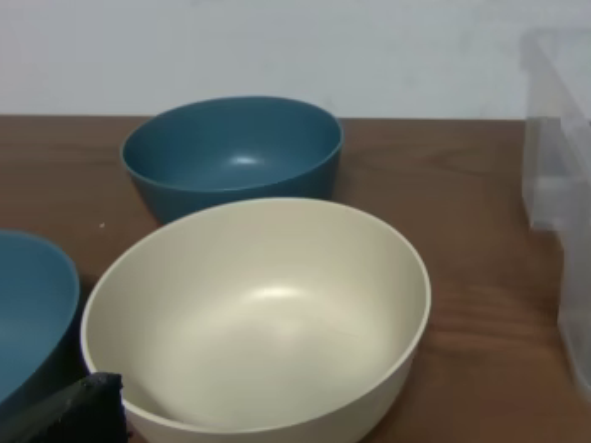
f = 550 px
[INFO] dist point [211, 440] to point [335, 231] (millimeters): 151
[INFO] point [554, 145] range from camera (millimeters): 329
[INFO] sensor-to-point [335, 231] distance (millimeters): 335
